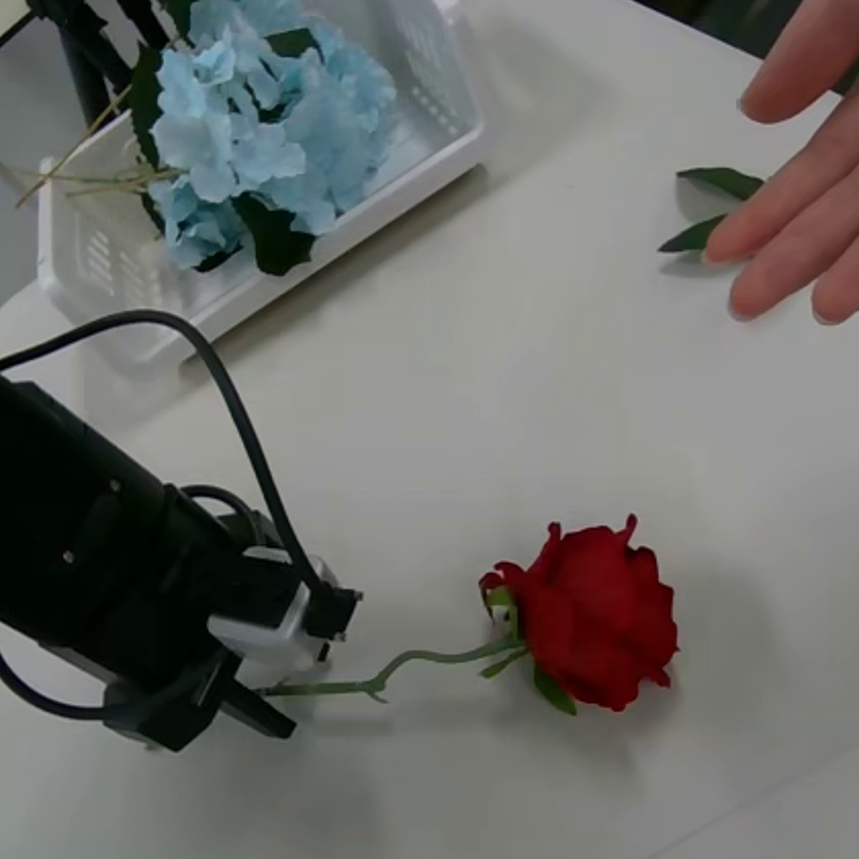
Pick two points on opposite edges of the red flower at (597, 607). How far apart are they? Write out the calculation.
True span ≈ 7.1 cm
Edges: (548, 540), (649, 679)
Span in the image = √((649 − 548)² + (679 − 540)²) = 172 px
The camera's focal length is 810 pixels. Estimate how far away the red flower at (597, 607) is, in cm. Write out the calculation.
Depth = focal length × true span / span in the image = 810 × 7.1 / 172 = 33.4 cm
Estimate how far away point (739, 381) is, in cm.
42.6
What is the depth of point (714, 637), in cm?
35.9
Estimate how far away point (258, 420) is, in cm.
59.7
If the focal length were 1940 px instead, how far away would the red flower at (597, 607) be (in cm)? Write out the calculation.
Depth = focal length × true span / span in the image = 1940 × 7.1 / 172 = 80.1 cm
